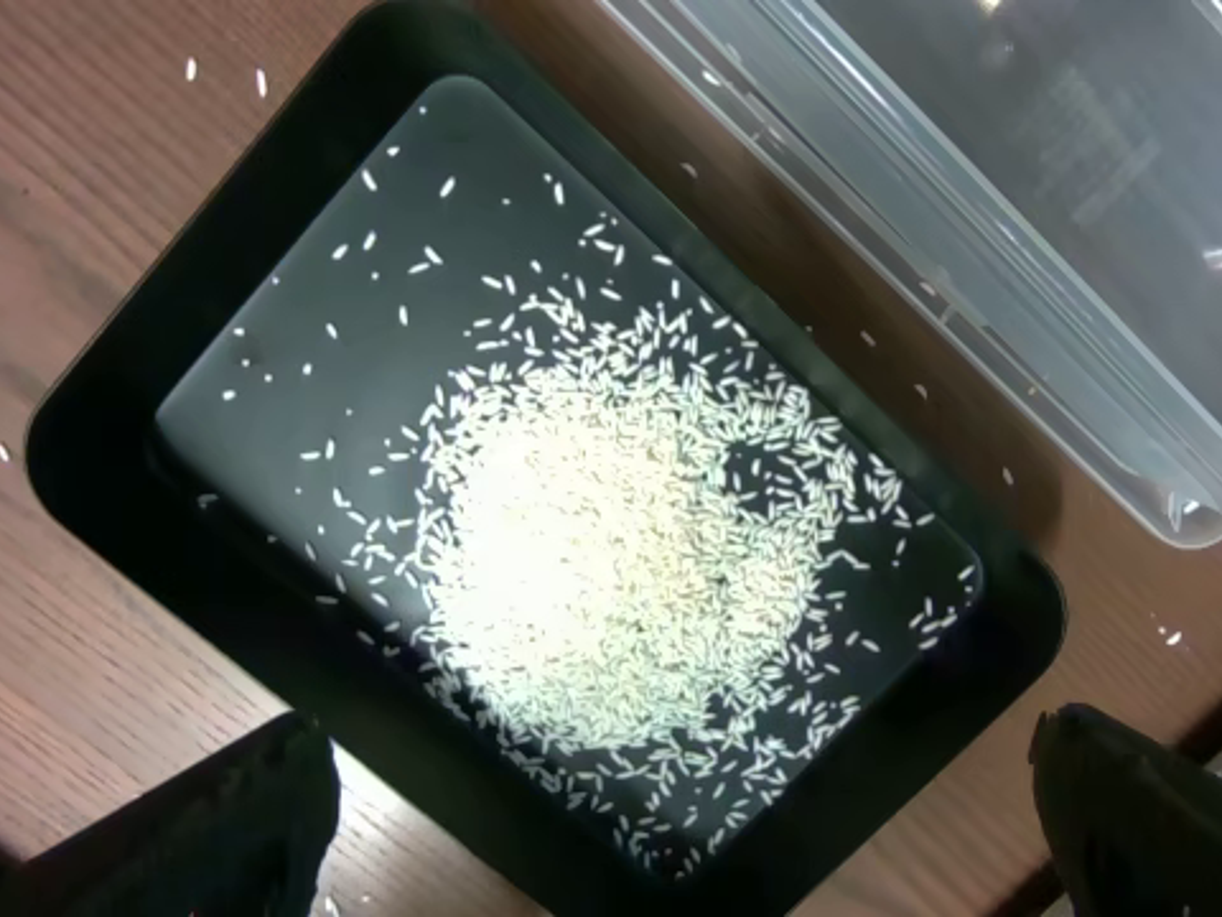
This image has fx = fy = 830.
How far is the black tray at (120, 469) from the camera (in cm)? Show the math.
Real span ≈ 27.8 cm
Opposite edges: (198, 212), (904, 800)
Span in pixels = √((904 - 198)² + (800 - 212)²) = 919 px
Depth = focal length · real span / span in pixels = 830 · 27.8 / 919 = 25.1 cm
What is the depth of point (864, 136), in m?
0.257
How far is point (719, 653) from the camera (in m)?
0.286
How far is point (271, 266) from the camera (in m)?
0.259
